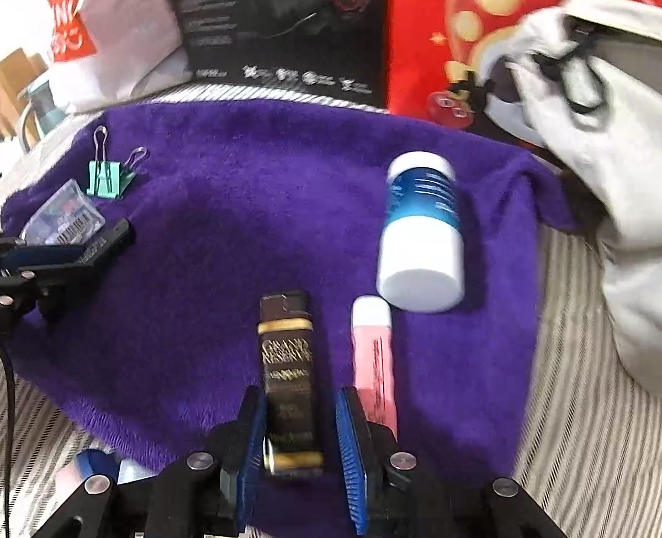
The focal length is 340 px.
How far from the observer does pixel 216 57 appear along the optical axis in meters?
0.278

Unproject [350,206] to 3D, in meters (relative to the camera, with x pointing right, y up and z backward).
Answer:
(0.011, 0.035, -0.189)

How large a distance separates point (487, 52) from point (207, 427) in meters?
0.255

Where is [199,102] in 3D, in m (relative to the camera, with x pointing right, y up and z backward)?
(-0.093, 0.126, -0.215)

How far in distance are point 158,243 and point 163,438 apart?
11.9cm

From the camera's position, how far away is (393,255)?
0.445 feet

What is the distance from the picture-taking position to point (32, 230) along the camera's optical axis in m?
0.158

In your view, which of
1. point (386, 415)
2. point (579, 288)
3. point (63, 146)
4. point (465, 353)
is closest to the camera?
point (386, 415)

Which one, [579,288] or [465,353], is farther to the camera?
[579,288]

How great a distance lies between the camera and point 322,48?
236 mm

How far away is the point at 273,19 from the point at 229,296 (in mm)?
234

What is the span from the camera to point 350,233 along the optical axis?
17.8 centimetres

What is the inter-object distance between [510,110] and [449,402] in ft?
0.607

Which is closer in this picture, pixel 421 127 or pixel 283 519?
pixel 283 519

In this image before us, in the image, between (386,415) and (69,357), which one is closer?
(386,415)

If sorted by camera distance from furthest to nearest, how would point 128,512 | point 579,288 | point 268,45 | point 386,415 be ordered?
1. point 268,45
2. point 579,288
3. point 386,415
4. point 128,512

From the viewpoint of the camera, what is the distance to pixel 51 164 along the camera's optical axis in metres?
0.276

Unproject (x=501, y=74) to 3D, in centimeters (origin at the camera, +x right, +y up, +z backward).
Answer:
(10.9, 12.5, -16.9)

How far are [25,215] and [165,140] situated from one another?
12.8cm

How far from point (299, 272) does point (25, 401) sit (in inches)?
7.40

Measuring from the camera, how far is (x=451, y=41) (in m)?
0.172

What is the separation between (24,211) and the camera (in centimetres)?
17.7

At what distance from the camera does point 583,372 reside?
0.136 m
